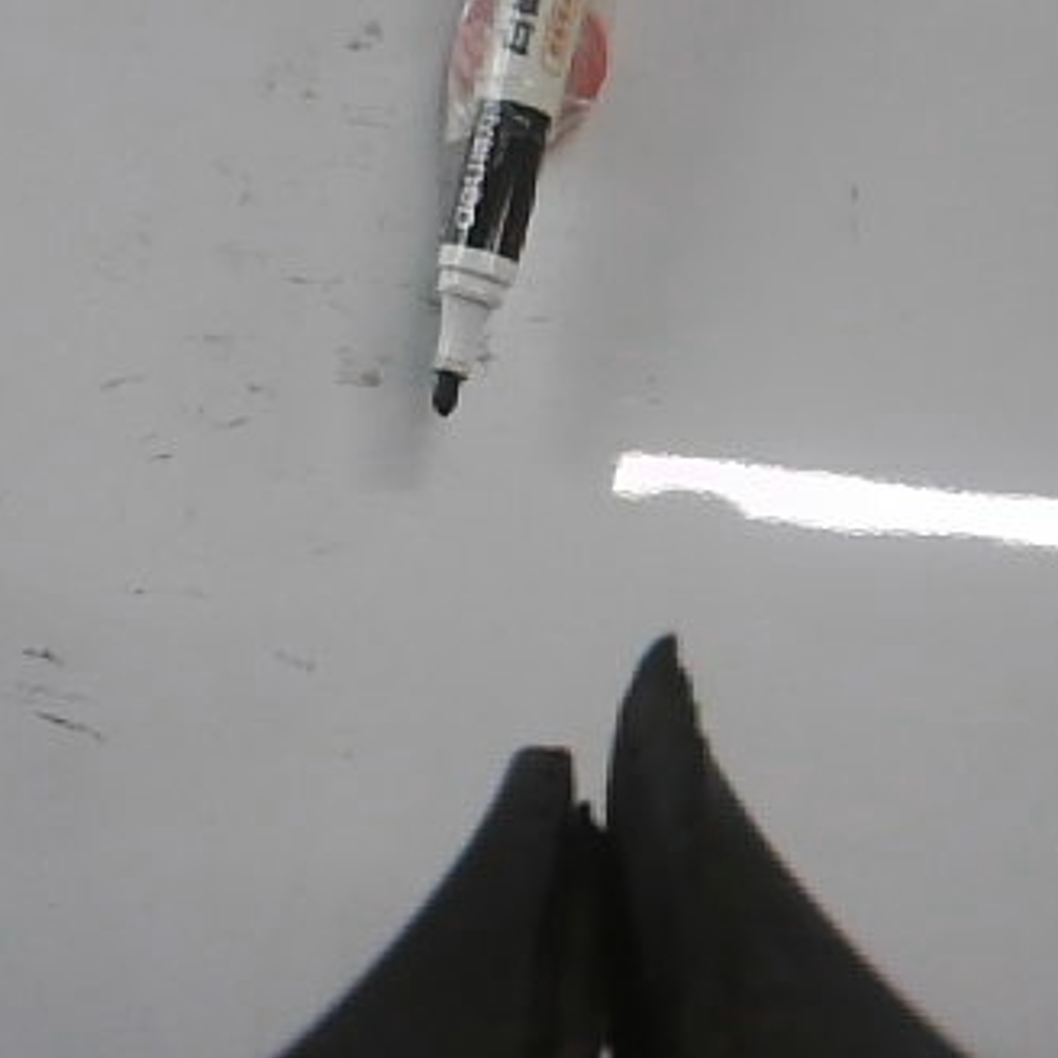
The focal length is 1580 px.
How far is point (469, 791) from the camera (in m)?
0.31
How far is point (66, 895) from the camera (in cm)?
30.7
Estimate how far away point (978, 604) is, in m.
0.33
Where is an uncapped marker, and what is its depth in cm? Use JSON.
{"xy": [520, 98], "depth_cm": 29.7}
